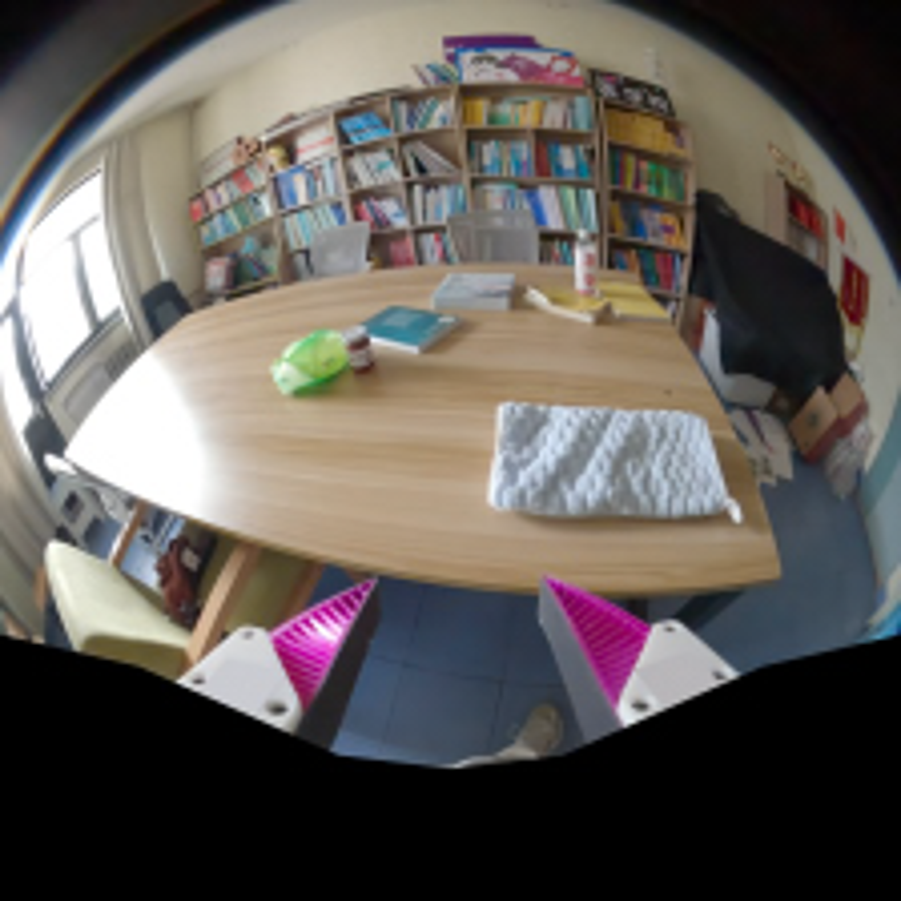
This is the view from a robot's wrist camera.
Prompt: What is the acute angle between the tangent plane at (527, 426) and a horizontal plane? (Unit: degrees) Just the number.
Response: 8

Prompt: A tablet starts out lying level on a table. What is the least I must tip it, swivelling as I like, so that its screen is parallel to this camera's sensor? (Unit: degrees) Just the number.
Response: 45

